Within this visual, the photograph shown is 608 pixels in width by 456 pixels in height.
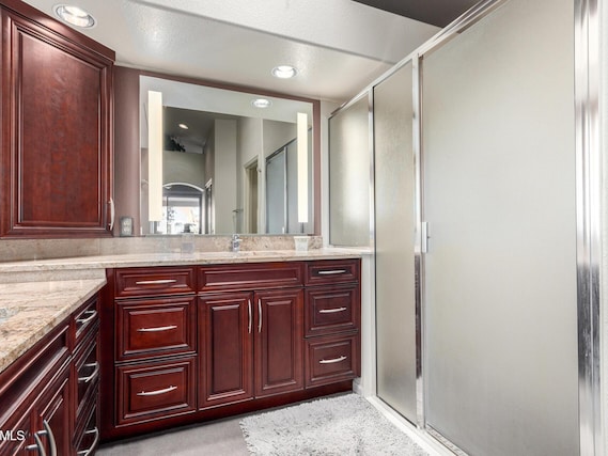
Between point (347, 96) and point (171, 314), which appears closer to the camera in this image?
point (171, 314)

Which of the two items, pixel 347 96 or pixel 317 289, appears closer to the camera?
pixel 317 289

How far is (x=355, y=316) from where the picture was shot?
2265 mm

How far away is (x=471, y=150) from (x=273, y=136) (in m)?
1.62

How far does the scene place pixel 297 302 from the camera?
6.85ft

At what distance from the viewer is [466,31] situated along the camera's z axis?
152 centimetres

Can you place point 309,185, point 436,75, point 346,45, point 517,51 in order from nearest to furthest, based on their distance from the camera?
point 517,51
point 436,75
point 346,45
point 309,185

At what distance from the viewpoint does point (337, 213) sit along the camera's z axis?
275 cm

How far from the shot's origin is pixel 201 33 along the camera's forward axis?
1822 mm

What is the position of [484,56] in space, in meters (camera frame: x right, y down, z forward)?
(0.78, -0.74, 1.44)

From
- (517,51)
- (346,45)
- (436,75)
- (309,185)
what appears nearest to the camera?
(517,51)

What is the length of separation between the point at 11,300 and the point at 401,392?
1.96 meters

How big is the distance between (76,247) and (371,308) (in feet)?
6.52

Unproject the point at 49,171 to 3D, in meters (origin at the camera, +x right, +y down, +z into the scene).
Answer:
(-1.35, -0.30, 1.67)

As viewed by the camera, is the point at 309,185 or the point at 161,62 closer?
the point at 161,62

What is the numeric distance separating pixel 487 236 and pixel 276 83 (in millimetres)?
1888

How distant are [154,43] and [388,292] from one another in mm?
2094

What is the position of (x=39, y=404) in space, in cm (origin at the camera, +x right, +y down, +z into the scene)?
(-71, 47, 84)

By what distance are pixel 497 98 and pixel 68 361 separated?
193 cm

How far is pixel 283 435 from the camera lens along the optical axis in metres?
1.79

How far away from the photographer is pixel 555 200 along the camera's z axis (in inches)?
46.3

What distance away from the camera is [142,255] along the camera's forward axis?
2109 millimetres

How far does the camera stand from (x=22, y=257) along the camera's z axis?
179 centimetres
